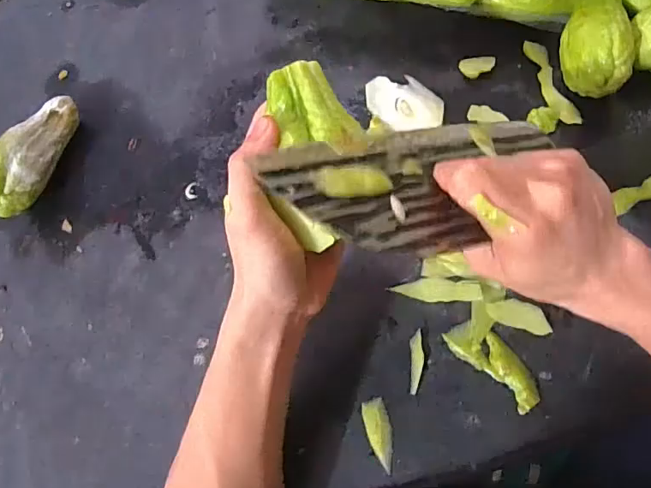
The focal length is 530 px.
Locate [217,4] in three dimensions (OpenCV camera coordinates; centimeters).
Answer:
(-13.7, -27.4, 56.6)

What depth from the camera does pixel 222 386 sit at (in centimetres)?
30.4

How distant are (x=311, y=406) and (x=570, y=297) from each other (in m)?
0.20

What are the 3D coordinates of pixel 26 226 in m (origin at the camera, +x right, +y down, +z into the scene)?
(-0.321, -0.009, 0.495)

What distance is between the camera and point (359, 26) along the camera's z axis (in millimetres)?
526

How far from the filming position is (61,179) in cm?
50.8

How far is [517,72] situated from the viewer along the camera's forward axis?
0.46 metres

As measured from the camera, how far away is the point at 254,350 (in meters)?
0.30

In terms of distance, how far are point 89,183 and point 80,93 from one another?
0.445 feet

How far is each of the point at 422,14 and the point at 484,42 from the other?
0.07 m

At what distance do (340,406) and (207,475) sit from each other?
0.12 metres

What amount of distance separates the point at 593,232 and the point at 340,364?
0.681 feet

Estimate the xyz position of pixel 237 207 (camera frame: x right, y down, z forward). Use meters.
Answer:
(-0.046, -0.018, 0.270)

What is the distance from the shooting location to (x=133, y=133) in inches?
20.04

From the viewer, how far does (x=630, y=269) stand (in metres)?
0.27

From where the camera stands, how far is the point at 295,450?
14.67 inches

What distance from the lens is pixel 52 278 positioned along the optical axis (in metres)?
0.46

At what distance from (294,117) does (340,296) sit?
0.555 ft
